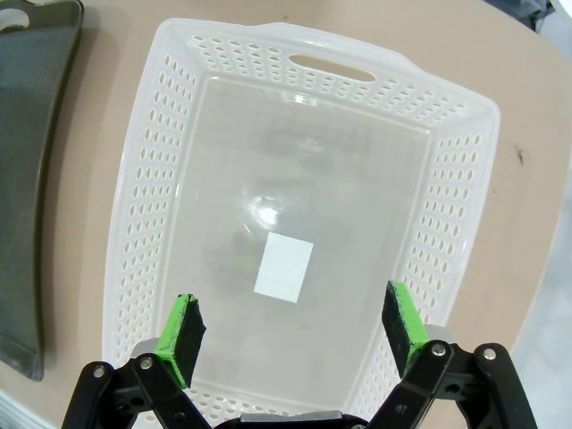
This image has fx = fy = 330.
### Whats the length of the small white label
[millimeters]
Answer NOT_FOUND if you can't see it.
51

